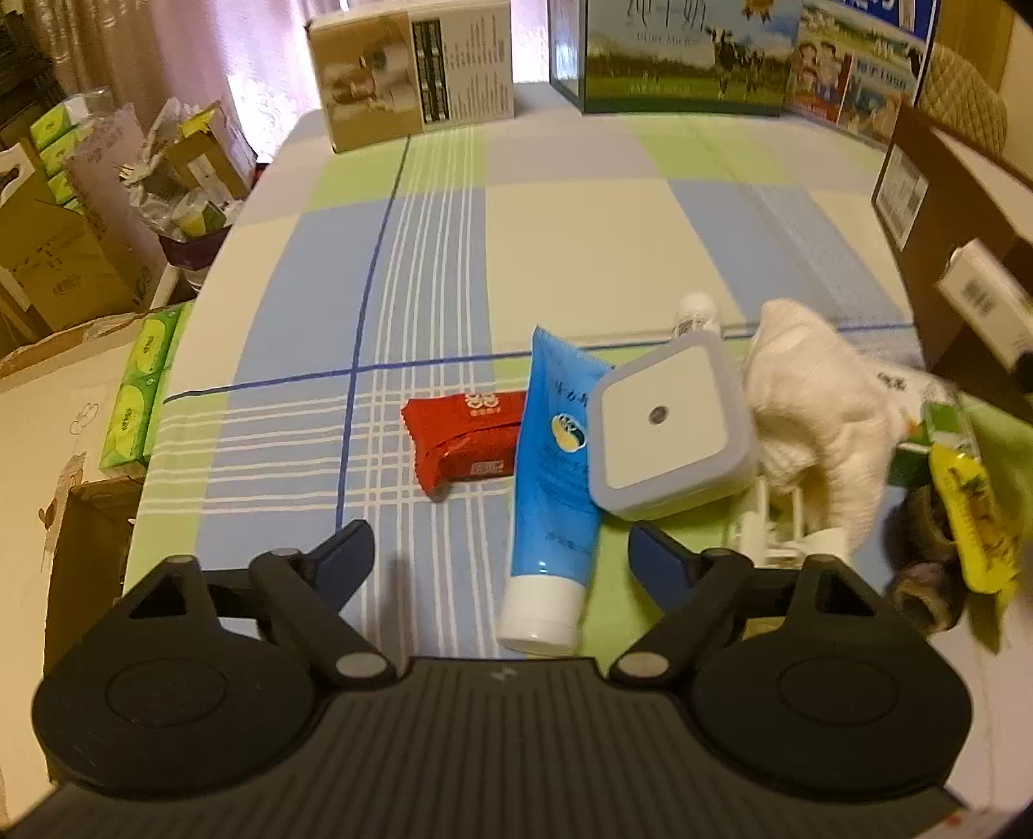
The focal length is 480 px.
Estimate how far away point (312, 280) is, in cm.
28.7
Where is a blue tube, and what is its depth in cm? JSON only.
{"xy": [557, 517], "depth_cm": 16.5}
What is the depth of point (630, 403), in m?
0.18
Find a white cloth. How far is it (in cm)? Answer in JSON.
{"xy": [830, 426], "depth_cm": 13.3}
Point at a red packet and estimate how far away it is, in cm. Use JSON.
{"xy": [464, 435], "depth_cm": 19.1}
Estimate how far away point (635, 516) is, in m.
0.17
